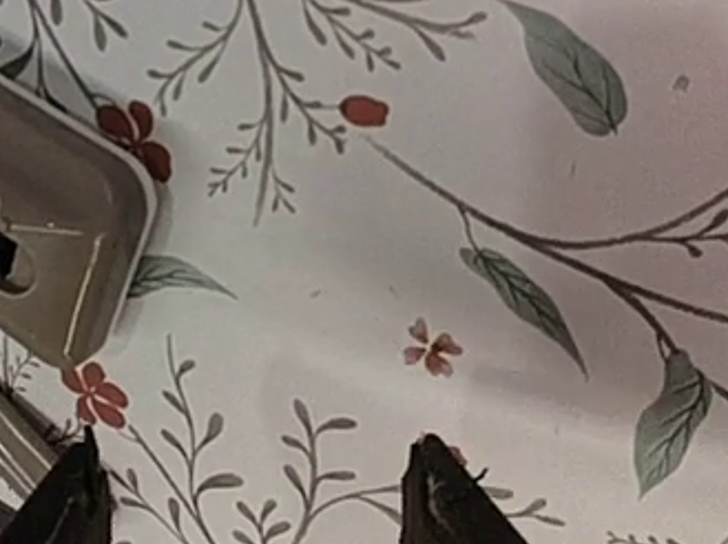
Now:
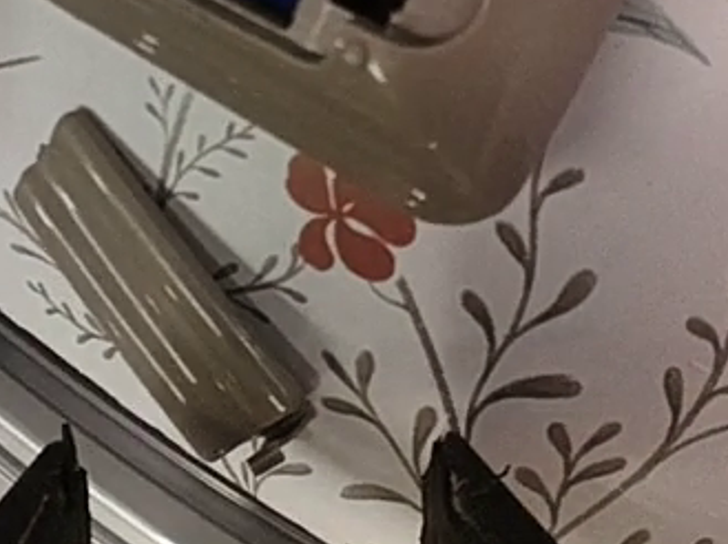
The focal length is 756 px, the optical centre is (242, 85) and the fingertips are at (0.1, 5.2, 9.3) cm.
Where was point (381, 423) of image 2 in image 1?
[153, 510]
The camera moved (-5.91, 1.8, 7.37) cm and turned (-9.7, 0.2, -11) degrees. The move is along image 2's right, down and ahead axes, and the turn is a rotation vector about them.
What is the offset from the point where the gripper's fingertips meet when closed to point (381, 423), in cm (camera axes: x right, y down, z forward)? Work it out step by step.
In image 1: (153, 510)
Lens distortion: too large to triangulate
Estimated depth ≈ 10.3 cm
Right of the camera ≈ 2.1 cm
Down from the camera ≈ 5.0 cm
From the fingertips = (right, down, depth) - fingertips = (2.1, 5.0, 10.3) - (0.1, 5.2, 9.3) = (2.0, -0.2, 1.0) cm
Would the fingertips close on that exact spot? maybe
